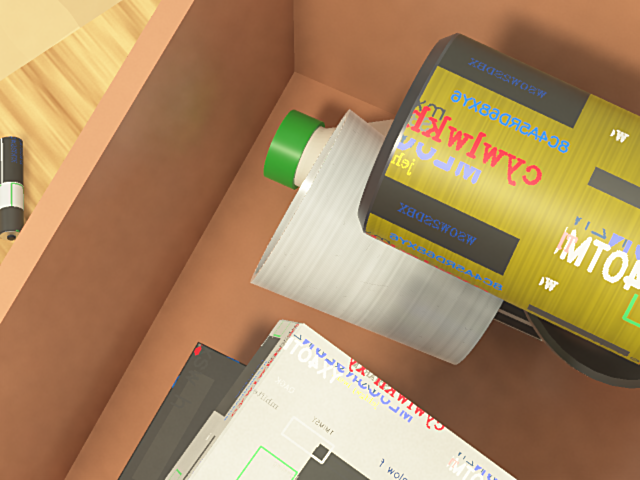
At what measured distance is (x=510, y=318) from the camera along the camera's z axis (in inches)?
29.08

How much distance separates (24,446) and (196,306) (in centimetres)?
12.4

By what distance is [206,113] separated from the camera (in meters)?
0.715

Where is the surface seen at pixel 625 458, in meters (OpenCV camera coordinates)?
(0.120, 0.086, 0.749)

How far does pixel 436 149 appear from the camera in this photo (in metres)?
0.600

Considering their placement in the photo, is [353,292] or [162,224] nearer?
[353,292]

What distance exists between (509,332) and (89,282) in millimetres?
192

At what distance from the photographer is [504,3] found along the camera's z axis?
69.6cm

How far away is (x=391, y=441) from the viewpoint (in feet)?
1.722

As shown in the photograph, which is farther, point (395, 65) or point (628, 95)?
point (395, 65)

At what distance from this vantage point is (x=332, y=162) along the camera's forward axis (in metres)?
0.667

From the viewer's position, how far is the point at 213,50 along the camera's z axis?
68.8 centimetres

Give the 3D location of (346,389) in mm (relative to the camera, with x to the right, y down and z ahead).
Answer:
(7, 41, 523)

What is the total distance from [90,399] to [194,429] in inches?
2.29

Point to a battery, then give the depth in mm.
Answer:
[11, 188], 788 mm

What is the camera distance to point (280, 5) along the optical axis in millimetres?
751

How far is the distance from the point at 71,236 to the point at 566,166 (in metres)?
0.162
